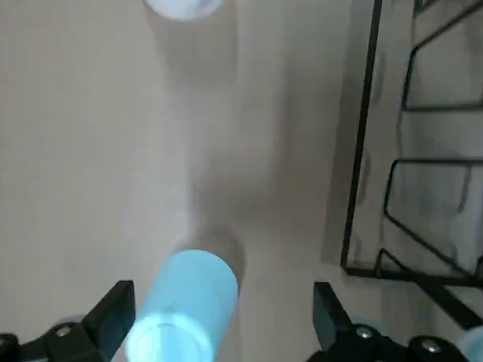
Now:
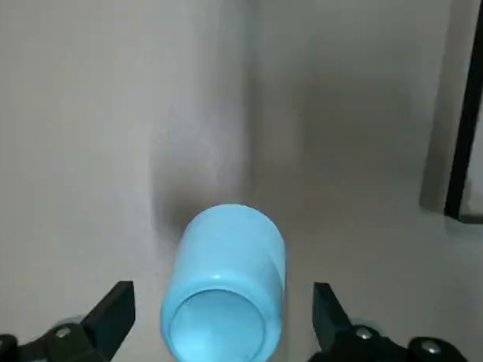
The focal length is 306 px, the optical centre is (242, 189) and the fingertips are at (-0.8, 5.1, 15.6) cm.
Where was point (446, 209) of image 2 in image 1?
[341, 263]
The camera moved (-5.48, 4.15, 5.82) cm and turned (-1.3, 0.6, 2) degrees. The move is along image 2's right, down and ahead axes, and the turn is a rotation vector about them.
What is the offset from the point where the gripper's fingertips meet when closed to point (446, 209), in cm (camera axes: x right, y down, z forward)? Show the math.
In image 1: (341, 263)
Lens distortion: small
Corrected for the turn = (341, 263) rotated by (1.3, -0.6, -2) degrees = (339, 252)
Parallax in x = 339 - 446 = -107 px
Pixels from centre = 339 - 242 = 97 px
Depth = (focal length * move right - pixels from centre * move ahead) / parallax = (306 * (-5.48) - 97 * 5.82) / (-107) = (-1676.88 - 564.54) / (-107) = -2241.42 / (-107) = 20.9 cm
Right of the camera ~ 14.2 cm
Down from the camera ~ 1.4 cm
Offset = (right, down, depth) - fingertips = (14.2, 1.4, 20.9) - (-0.8, 5.1, 15.6) = (15.0, -3.7, 5.3) cm
Between the fingers? no
